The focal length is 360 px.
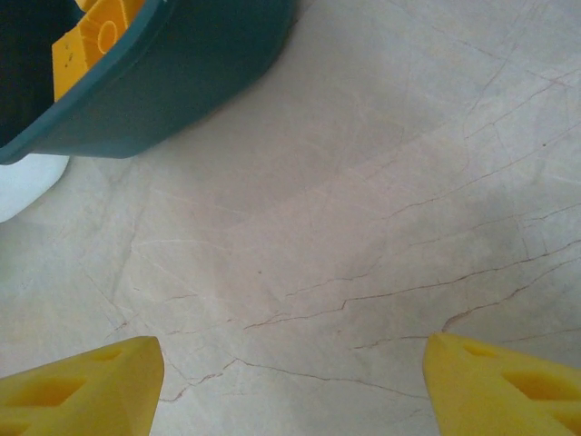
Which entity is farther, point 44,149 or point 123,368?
point 44,149

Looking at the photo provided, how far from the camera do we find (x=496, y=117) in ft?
0.349

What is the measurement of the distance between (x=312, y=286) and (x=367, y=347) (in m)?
0.030

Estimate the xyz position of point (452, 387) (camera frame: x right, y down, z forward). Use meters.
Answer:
(0.037, 0.037, 0.078)

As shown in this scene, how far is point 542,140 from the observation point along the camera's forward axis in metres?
0.100

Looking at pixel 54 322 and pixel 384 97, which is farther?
pixel 54 322

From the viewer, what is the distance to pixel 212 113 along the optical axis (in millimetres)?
167

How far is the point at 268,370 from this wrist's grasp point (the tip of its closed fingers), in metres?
0.065

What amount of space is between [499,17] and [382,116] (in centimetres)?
4.3

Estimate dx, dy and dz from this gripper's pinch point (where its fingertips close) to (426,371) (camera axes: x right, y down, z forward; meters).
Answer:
(0.035, 0.005, 0.000)

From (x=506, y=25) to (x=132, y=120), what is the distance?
0.135 m

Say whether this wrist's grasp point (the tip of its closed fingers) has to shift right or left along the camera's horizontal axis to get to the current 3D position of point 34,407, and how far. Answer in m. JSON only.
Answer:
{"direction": "left", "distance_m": 0.044}

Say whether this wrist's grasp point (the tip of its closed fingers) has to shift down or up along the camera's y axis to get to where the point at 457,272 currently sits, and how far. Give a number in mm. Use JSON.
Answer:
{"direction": "up", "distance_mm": 18}

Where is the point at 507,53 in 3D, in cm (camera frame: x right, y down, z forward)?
(6.6, -4.9, 10.5)

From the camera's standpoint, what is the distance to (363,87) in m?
0.128

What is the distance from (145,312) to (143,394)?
0.120m

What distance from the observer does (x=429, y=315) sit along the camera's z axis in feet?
0.383

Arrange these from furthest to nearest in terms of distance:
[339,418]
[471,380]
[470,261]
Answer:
[339,418], [470,261], [471,380]

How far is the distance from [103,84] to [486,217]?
121 millimetres

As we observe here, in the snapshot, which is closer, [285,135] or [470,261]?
[470,261]

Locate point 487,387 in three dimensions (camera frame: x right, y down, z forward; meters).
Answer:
(0.037, 0.031, 0.065)

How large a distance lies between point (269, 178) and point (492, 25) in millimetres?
92

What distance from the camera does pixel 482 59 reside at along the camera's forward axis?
4.26 inches

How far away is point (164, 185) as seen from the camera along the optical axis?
0.185m

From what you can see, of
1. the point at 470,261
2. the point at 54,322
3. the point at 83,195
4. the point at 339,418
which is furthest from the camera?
the point at 54,322

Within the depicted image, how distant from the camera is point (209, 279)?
0.169 metres

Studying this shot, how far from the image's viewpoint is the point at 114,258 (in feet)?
0.686
